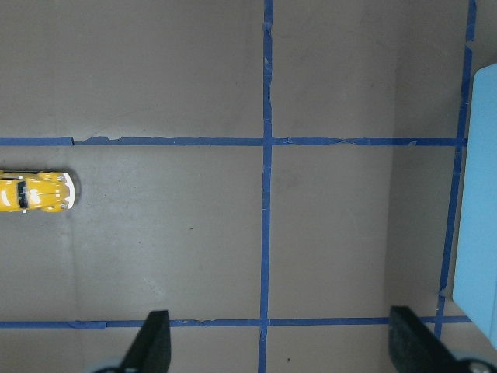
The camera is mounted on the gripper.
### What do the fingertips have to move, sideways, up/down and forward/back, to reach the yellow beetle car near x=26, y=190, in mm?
Left: 267 mm, up: 25 mm, forward: 253 mm.

